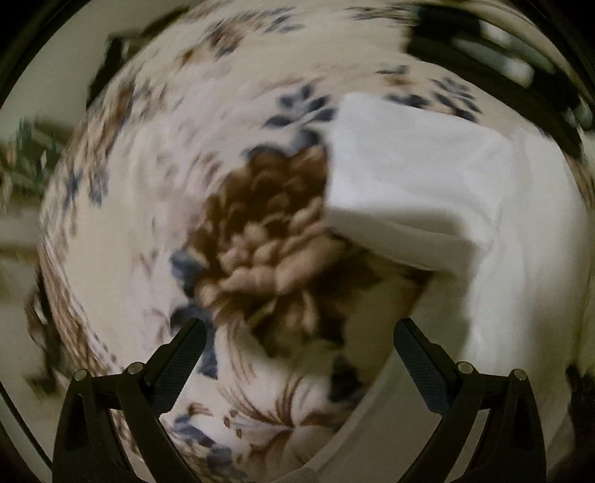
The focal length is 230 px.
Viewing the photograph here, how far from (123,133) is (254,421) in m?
0.523

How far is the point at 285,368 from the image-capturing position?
177 millimetres

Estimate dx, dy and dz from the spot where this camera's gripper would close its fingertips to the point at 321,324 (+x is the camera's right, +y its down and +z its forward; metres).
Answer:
(0.018, 0.023, 0.045)

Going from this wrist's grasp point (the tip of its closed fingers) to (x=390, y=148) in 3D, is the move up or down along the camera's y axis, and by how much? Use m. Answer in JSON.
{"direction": "up", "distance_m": 0.132}

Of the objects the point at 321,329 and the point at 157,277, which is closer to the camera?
the point at 321,329

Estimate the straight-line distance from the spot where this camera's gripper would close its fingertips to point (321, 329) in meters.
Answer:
0.055

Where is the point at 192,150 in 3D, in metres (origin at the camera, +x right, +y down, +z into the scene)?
(-0.141, -0.134, 0.255)

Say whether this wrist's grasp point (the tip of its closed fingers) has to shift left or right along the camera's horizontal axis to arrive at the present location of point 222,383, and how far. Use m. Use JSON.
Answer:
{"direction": "left", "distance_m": 0.074}

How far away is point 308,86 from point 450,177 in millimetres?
211

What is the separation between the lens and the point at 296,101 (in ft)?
0.789

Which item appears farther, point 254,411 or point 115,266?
point 115,266

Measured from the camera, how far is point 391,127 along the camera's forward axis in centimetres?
18.7

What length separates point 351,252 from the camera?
0.587ft

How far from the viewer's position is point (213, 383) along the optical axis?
18.3 cm

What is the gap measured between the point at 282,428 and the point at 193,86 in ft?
1.654

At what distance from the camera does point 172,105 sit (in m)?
0.290

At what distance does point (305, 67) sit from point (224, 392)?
42.0 cm

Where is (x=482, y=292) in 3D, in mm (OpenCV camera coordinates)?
(166, 37, 154)

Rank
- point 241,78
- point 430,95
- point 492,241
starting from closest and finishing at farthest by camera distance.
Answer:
point 492,241
point 430,95
point 241,78

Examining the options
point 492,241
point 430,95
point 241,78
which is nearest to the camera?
point 492,241

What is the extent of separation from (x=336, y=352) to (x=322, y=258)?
7.8 centimetres

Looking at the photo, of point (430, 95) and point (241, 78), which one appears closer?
point (430, 95)

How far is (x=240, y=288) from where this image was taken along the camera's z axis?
177 mm

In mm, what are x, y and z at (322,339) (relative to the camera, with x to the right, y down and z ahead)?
(18, 71, 174)

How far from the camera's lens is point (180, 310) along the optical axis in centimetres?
20.6

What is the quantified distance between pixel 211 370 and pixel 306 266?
5.40 inches

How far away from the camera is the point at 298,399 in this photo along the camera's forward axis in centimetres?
17.0
